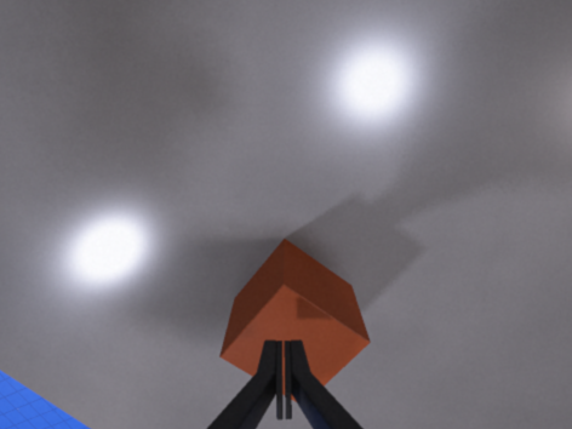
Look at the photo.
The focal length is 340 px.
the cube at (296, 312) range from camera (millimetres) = 144
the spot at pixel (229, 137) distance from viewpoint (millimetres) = 166
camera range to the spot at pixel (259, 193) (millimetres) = 176
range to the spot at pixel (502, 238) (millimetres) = 184
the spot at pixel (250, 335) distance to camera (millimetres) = 148
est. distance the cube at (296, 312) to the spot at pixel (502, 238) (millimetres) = 120
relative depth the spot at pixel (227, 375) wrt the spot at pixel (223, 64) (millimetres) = 61
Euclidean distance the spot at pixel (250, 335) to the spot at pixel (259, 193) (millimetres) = 69
